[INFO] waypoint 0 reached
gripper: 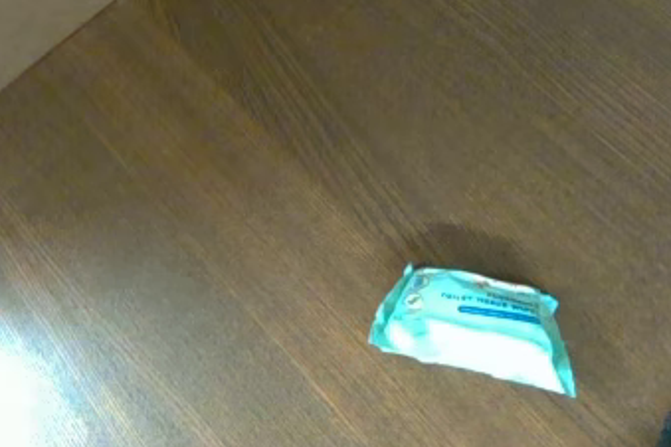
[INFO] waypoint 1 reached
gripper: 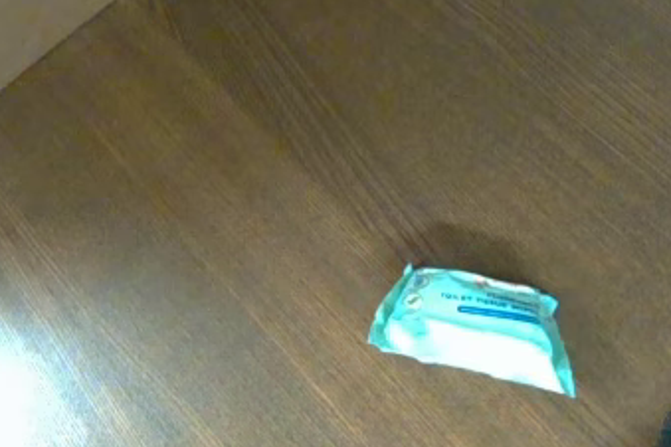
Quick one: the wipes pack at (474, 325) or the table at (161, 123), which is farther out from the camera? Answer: the table
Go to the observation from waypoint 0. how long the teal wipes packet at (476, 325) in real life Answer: 11.5 cm
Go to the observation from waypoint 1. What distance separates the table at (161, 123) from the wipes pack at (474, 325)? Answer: 28.7 cm
